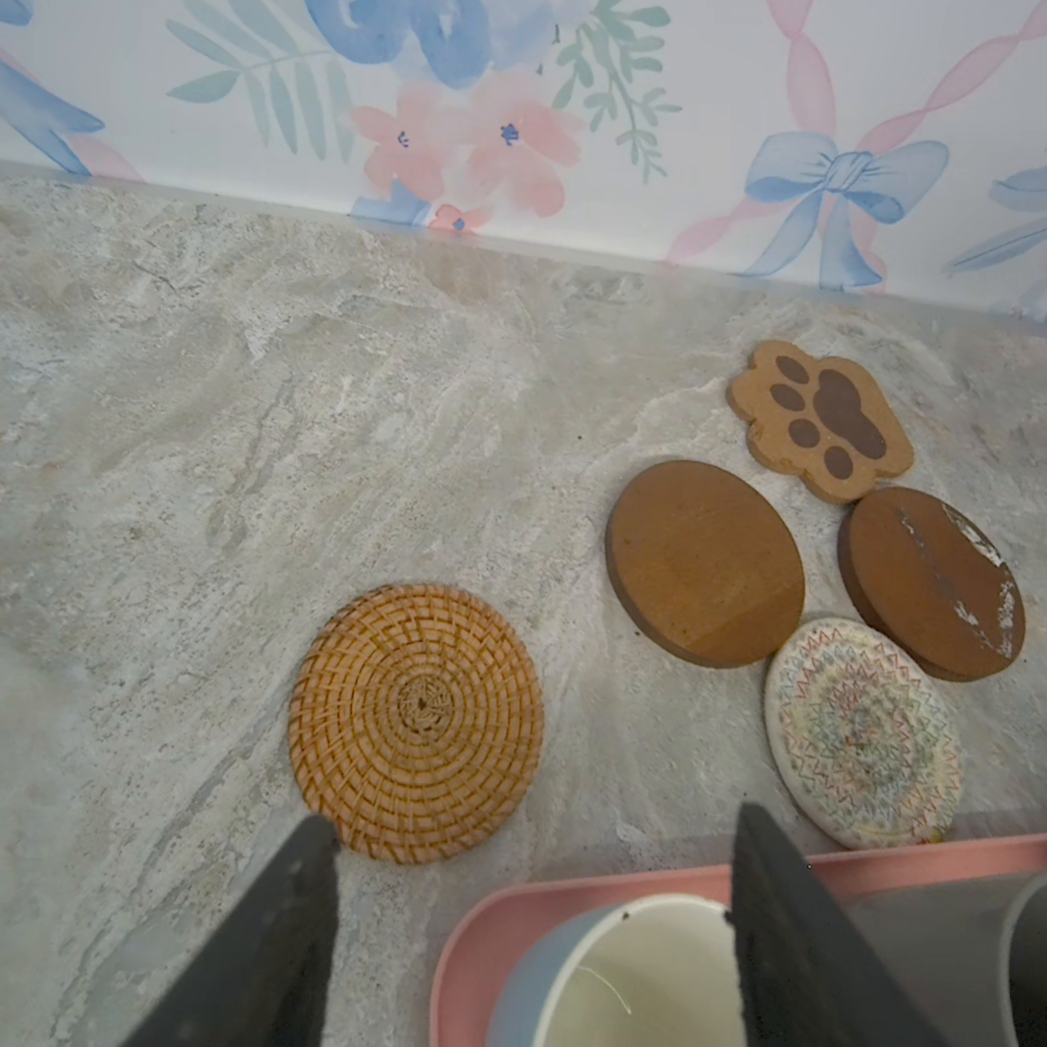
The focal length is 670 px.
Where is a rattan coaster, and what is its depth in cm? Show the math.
Position in the image: (416, 715)
Edges: (289, 724), (542, 724)
Size in the image = 542 − 289 = 253 px
Physical size ≈ 10.5 cm
Depth = focal length × physical size / size in the image = 670 × 10.5 / 253 = 27.8 cm
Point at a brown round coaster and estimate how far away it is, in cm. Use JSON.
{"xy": [702, 553], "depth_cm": 35.6}
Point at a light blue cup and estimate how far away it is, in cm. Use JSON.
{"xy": [662, 999], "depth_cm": 22.3}
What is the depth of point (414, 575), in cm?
32.2
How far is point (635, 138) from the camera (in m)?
0.441
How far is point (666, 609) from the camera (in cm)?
33.2
